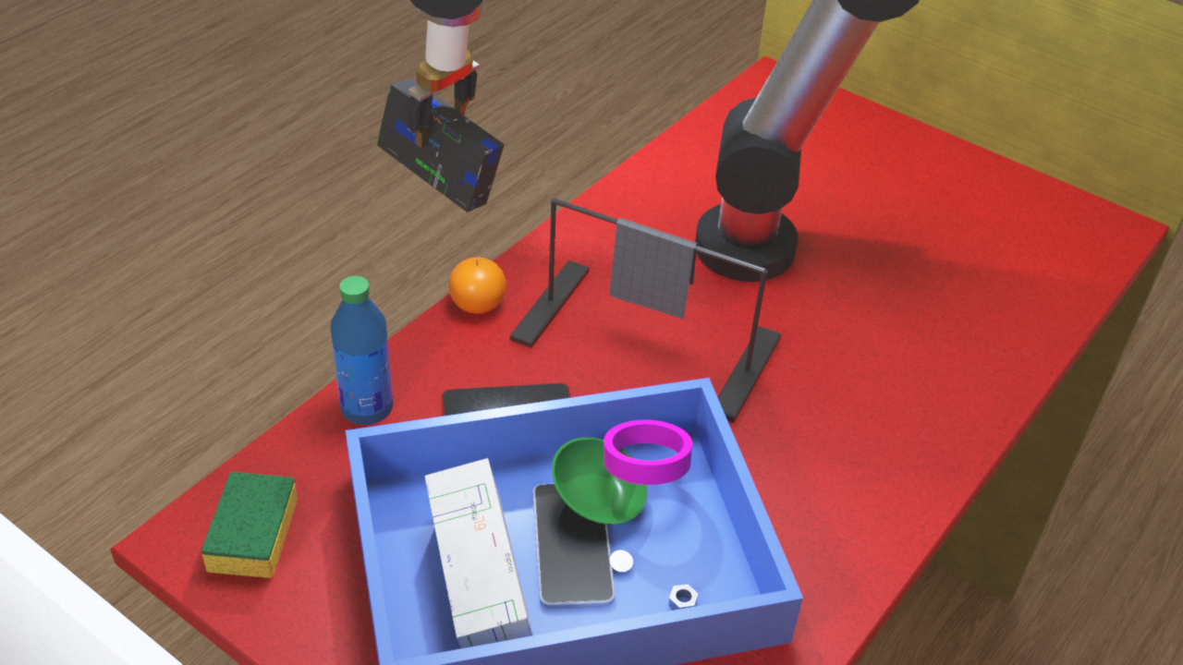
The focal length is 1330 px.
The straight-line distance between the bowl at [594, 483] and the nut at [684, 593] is 16 centimetres.
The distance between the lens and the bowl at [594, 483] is 142 centimetres.
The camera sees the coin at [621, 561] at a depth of 136 centimetres.
